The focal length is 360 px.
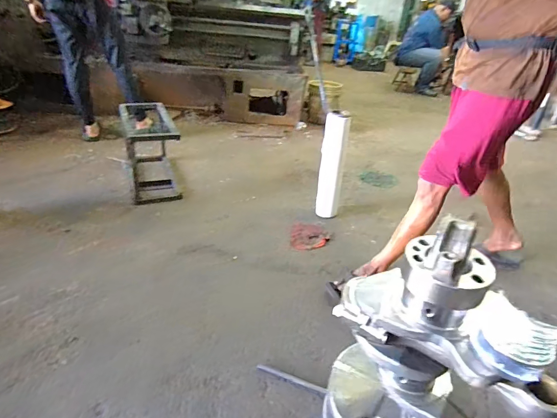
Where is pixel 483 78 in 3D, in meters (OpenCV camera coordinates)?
(0.576, -0.367, 1.008)

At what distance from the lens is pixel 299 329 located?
1192mm

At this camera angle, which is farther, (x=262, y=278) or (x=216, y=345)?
(x=262, y=278)

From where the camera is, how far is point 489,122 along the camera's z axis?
0.987m

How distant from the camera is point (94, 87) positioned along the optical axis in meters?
2.445

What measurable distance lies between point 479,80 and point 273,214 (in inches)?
42.29

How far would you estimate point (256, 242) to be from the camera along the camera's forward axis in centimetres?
162.1

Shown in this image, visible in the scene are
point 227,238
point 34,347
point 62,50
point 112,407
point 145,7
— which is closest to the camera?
point 112,407

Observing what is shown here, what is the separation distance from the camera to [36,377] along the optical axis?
0.982 metres

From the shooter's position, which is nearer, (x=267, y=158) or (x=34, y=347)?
(x=34, y=347)

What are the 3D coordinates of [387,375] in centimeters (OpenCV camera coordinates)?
(12.4, 18.9, 41.4)

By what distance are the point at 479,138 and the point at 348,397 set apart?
2.853ft

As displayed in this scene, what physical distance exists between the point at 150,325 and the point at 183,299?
0.462 ft

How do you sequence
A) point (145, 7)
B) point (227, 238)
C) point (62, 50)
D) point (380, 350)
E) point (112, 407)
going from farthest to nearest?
point (145, 7) → point (62, 50) → point (227, 238) → point (112, 407) → point (380, 350)

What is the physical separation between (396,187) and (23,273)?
6.041 ft

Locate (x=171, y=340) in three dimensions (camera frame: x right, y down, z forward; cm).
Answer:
(-32.1, 39.5, 109.9)

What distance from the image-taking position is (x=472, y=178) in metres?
1.100

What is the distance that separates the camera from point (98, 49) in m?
2.333

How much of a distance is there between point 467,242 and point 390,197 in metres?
1.784

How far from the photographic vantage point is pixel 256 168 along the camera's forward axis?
7.335ft

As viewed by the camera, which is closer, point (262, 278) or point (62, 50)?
point (262, 278)

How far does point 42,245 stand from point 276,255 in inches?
38.69

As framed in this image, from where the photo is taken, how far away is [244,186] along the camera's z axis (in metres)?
2.018
